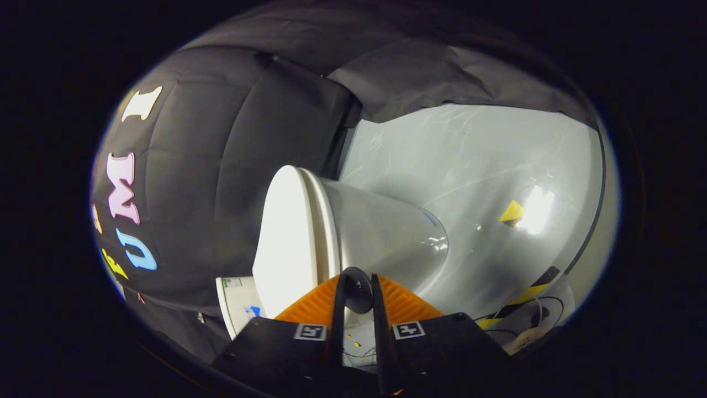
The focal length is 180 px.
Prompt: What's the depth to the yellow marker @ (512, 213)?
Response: Around 12 in.

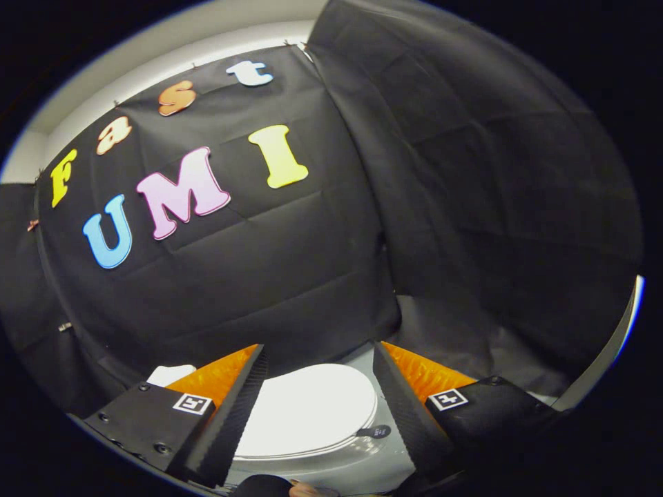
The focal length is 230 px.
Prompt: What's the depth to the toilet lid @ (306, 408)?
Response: Around 17 in.

